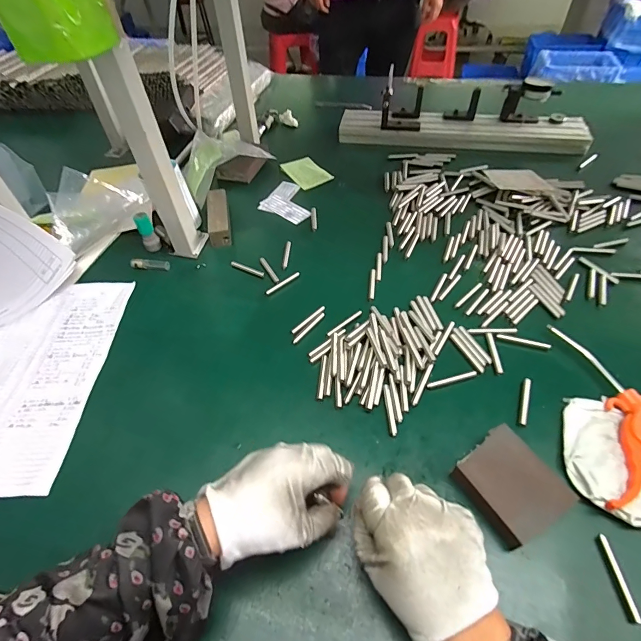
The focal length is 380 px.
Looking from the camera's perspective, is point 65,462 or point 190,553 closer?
point 190,553

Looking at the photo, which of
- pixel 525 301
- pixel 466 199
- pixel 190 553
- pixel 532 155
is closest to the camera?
pixel 190 553

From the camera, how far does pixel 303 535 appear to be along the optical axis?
0.929 ft

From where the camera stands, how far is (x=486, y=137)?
0.785 meters

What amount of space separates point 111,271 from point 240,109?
41.5 centimetres

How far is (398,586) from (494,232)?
20.14 inches

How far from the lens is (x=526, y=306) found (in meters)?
0.496

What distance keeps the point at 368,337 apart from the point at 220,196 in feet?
1.249

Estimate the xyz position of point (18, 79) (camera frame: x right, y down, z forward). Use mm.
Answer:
(-794, -633, 1009)

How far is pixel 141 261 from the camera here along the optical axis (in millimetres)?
584

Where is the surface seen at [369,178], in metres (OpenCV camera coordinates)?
(0.094, -0.271, 0.729)

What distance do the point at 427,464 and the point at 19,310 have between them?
570mm

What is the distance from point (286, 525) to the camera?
278mm

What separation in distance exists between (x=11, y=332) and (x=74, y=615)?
0.410m

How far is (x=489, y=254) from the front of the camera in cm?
56.4

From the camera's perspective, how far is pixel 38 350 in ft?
1.613

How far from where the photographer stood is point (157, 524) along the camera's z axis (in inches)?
10.21

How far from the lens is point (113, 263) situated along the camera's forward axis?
1.982 ft

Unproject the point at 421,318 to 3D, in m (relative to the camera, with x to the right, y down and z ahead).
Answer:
(0.129, -0.002, 0.489)

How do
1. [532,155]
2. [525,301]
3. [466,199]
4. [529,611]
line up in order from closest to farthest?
1. [529,611]
2. [525,301]
3. [466,199]
4. [532,155]

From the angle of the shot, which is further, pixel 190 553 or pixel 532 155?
pixel 532 155

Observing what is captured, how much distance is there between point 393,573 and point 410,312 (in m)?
0.310

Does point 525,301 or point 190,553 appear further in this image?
point 525,301
